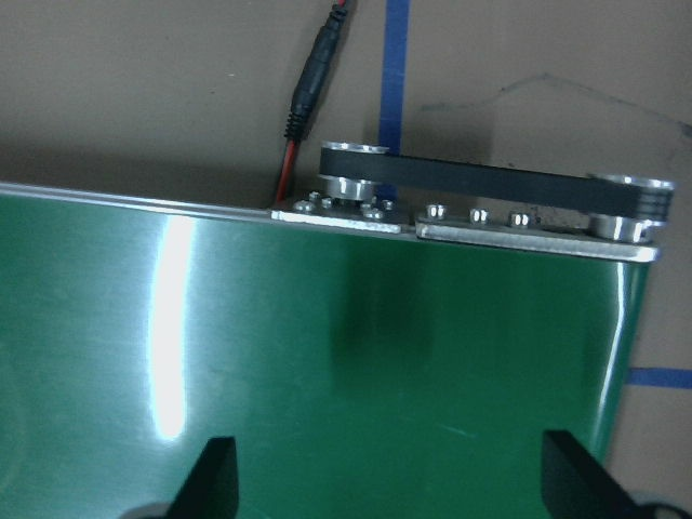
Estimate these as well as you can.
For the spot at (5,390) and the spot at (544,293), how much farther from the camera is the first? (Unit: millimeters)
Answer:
27 mm
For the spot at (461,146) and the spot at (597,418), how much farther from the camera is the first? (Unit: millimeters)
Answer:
50 mm
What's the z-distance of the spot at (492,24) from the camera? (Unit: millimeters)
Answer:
217 mm
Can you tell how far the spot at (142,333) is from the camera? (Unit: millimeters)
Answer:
186 mm
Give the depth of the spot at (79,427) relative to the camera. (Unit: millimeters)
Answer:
196 mm
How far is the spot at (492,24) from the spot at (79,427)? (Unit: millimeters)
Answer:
239 mm
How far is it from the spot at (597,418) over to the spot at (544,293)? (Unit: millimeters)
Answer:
52 mm
